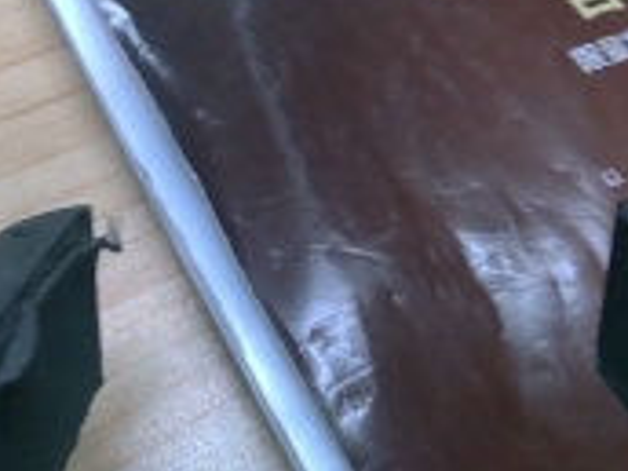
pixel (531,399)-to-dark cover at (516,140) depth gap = 0.03 m
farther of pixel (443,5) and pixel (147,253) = pixel (443,5)
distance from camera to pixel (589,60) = 0.15 m
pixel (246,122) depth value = 0.13 m
